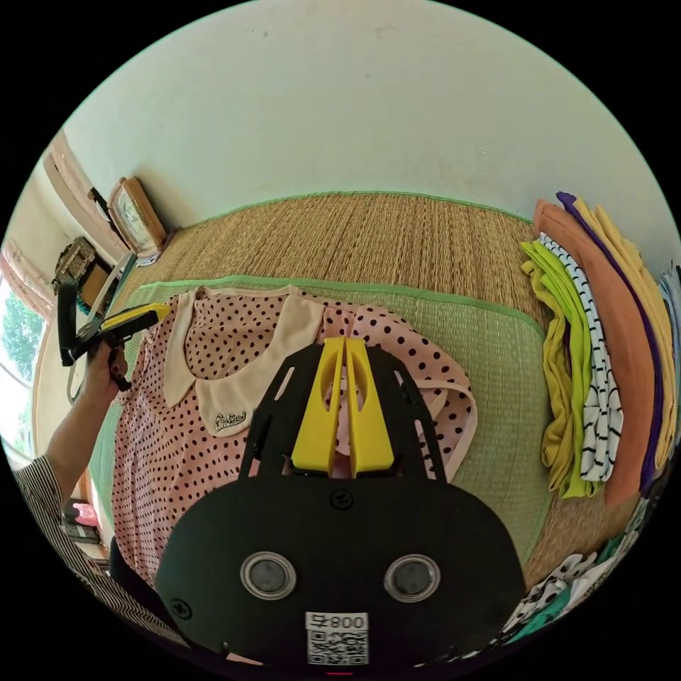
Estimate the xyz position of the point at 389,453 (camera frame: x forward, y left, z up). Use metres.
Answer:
(0.061, -0.017, -0.037)

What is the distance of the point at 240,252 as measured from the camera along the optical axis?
27.9 cm

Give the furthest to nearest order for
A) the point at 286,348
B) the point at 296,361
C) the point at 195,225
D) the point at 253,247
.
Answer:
the point at 195,225 → the point at 253,247 → the point at 286,348 → the point at 296,361

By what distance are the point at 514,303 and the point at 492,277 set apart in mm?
40

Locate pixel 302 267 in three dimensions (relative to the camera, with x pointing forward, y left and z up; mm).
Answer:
(233, 46, 95)

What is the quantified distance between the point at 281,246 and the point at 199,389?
0.217m

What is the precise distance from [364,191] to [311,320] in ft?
0.839

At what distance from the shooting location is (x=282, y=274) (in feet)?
0.777

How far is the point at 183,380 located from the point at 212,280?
0.162 m

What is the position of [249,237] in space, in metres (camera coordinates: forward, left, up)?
(0.288, 0.154, 0.181)

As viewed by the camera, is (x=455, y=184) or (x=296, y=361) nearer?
(x=296, y=361)

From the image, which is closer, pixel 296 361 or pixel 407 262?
pixel 296 361

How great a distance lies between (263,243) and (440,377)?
0.965 feet

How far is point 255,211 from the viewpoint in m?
0.327

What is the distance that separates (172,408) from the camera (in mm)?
194

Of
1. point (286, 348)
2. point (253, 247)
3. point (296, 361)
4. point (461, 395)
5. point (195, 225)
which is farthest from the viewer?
point (195, 225)

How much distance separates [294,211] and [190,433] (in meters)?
0.359

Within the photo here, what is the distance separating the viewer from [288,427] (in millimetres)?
69

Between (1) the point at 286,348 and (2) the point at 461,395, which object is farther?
(1) the point at 286,348

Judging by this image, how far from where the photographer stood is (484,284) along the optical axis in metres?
0.176

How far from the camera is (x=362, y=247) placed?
22.5 cm

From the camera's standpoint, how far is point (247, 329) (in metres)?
0.207

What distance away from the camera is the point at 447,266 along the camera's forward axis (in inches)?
7.62
